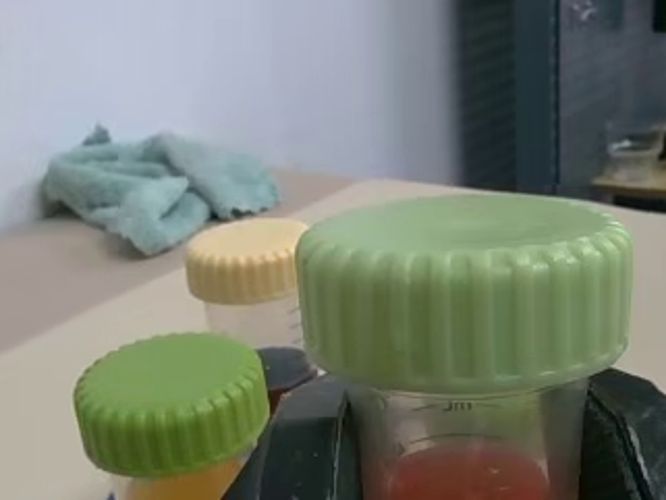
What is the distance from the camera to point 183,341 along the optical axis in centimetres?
16.3

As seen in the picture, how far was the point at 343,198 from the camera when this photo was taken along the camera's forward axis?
2.277ft

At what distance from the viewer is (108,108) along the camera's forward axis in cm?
73.7

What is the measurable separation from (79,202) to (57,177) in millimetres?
27

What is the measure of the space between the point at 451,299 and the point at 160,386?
9.4cm

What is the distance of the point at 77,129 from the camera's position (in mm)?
714

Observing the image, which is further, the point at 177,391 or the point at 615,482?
the point at 177,391

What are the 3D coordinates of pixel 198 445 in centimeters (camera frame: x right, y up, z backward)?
(-2.3, -3.4, -14.2)

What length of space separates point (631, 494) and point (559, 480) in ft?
0.036

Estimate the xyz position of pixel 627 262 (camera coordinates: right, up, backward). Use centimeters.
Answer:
(2.6, -0.1, -7.1)

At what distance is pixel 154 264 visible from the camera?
57.3 centimetres

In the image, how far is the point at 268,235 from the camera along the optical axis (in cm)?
21.9

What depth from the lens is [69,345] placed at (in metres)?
0.457

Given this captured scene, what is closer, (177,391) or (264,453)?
(264,453)

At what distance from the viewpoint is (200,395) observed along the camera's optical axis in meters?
0.144

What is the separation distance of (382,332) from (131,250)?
55.7 centimetres

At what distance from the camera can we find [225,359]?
0.155 meters

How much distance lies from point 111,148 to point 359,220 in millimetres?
667

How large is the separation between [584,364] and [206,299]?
153 mm

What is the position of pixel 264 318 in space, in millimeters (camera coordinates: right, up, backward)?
(-17, -18, -212)
